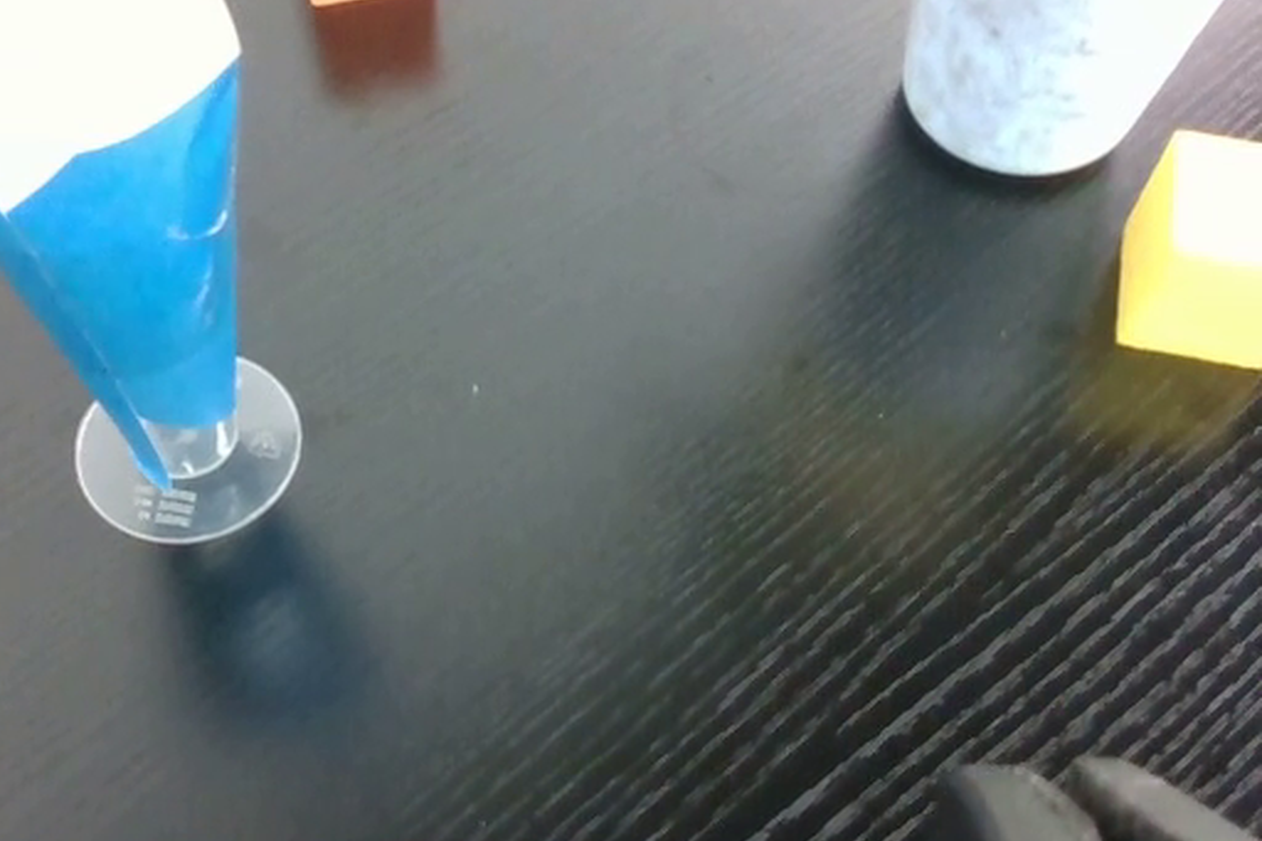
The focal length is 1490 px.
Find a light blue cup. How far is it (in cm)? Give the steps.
Pixel: (1043, 38)
Opposite edges: (908, 32), (1201, 32)
Apparent size = 1201 − 908 = 293 px
Real size ≈ 6.7 cm
Depth = focal length × real size / apparent size = 1490 × 6.7 / 293 = 34.1 cm
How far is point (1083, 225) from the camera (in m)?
0.38
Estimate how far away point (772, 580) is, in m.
0.33
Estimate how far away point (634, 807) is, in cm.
30.6
